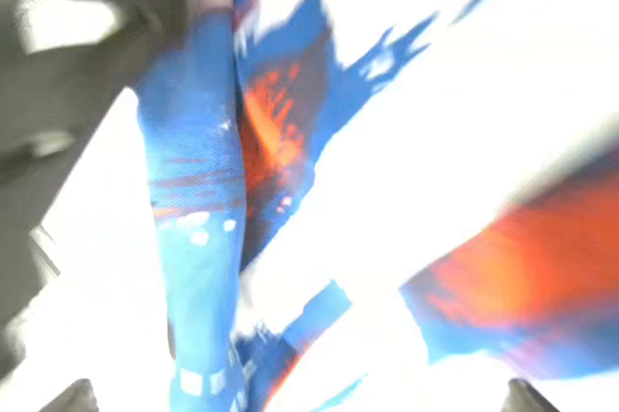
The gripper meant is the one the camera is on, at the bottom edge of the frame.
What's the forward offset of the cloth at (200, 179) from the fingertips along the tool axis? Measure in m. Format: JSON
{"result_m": 0.07}
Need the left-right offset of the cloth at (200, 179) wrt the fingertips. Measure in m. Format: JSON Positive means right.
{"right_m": -0.04}
